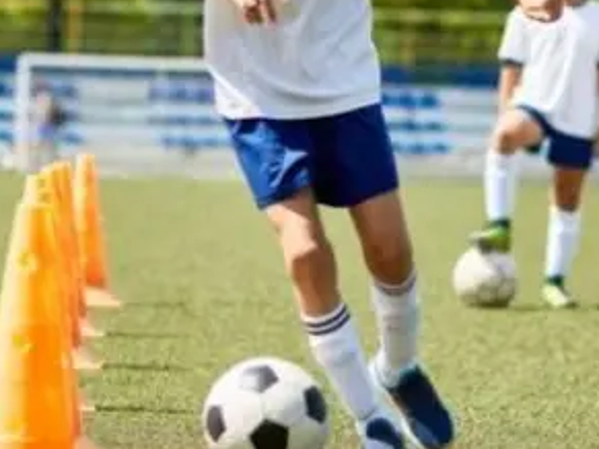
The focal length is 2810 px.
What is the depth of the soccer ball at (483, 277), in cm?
1303.9
